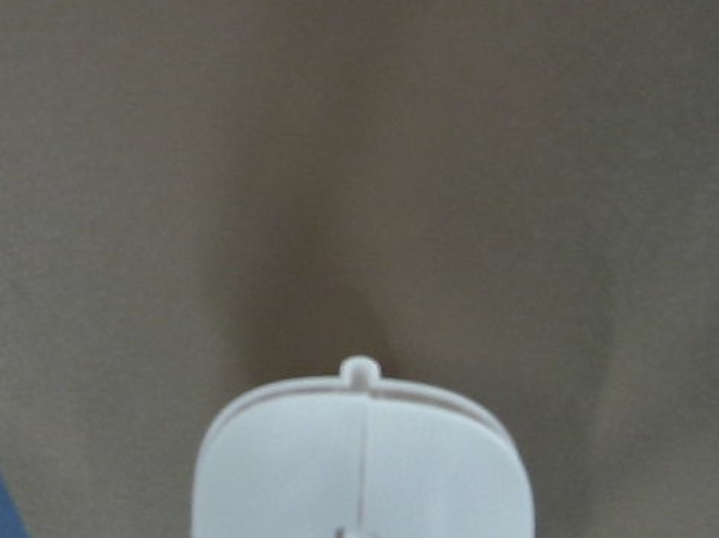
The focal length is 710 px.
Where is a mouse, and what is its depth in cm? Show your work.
Position in the image: (363, 505)
Edges: (193, 497), (531, 497)
Apparent size = 531 - 193 = 338 px
Physical size ≈ 6.0 cm
Depth = focal length · physical size / apparent size = 710 · 6.0 / 338 = 12.6 cm
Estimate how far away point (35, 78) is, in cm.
11.0
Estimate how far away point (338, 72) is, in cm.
11.0
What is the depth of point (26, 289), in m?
0.13
